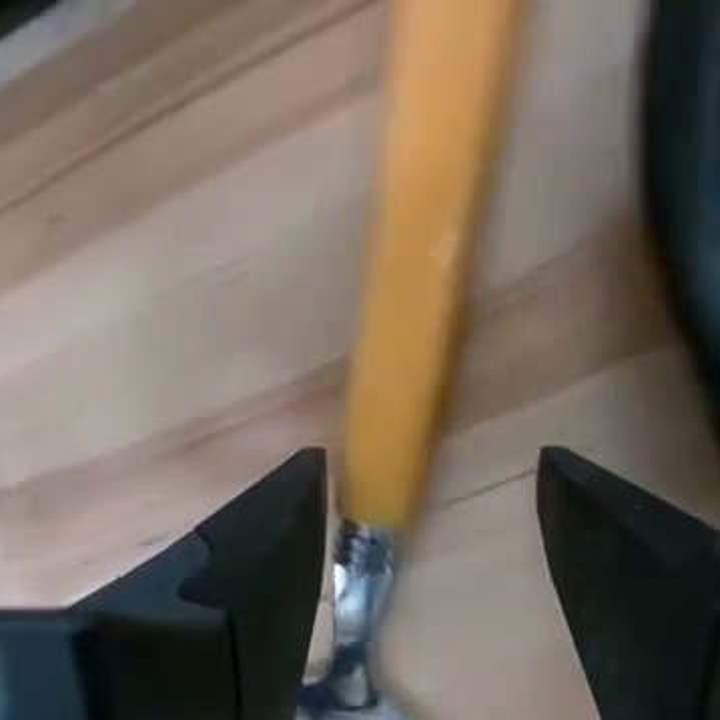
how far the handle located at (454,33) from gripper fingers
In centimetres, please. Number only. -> 6.8
